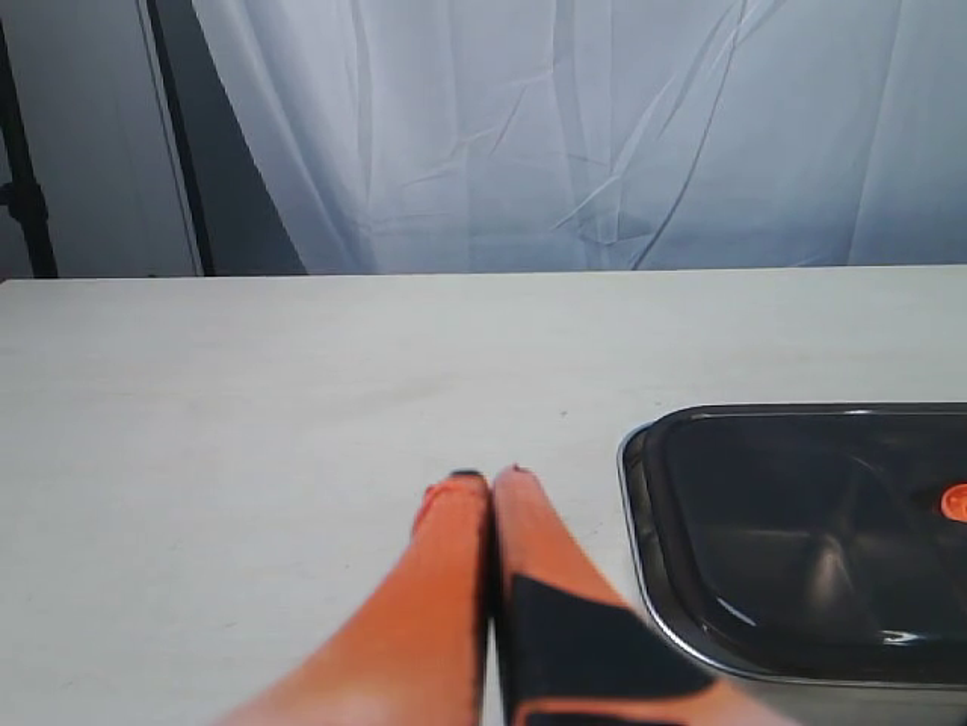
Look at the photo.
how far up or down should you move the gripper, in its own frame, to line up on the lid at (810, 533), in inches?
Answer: It's 4.6 inches down.
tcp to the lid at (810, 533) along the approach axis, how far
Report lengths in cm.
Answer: 16.0 centimetres forward.
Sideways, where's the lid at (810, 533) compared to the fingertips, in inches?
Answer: 5.3 inches to the right, roughly.
